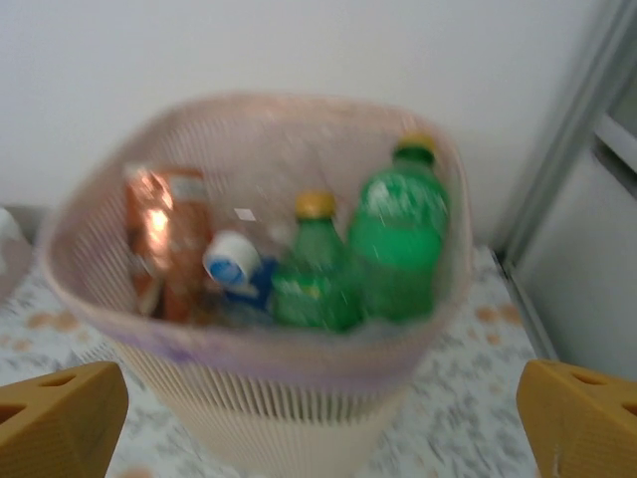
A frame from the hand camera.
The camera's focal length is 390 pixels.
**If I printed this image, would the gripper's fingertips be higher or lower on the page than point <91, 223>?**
Lower

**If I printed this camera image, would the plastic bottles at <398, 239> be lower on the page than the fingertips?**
No

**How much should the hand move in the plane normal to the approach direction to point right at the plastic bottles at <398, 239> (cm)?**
Right: 4.8 cm / down: 3.5 cm

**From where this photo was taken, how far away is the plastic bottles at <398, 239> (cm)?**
~24.0 cm

